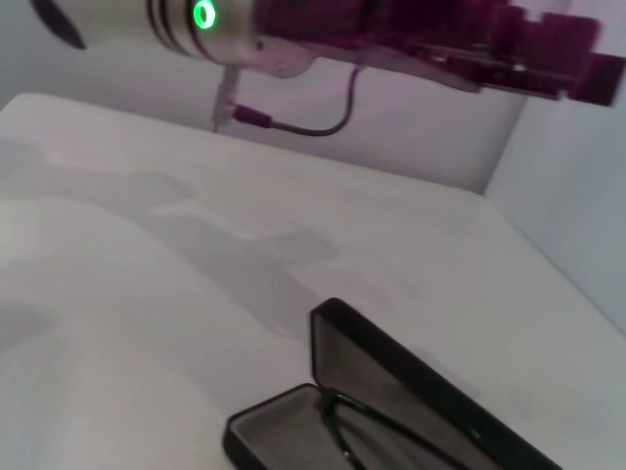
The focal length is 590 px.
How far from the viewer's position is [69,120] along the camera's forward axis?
0.578 meters

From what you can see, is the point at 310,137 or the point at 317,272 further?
the point at 310,137

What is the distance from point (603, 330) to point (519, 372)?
0.504 feet

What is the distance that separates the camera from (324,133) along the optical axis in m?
0.737

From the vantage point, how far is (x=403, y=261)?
1.728 feet

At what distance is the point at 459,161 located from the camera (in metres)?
0.777

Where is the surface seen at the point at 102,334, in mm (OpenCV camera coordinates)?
(-123, 55, 338)

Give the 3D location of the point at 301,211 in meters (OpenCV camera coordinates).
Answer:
(-0.017, -0.025, 0.570)

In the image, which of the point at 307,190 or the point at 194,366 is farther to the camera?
the point at 307,190

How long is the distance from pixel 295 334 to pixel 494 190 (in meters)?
0.461

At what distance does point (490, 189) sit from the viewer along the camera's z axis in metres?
0.772

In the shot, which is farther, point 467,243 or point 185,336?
point 467,243

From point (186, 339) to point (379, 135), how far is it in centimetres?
46.2

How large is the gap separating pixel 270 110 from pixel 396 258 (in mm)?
280

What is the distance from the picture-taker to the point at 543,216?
662 millimetres

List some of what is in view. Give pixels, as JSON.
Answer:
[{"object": "case", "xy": [411, 393]}, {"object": "glasses", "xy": [344, 435]}]

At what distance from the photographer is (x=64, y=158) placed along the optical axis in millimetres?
512

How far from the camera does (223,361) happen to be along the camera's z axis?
0.345 m
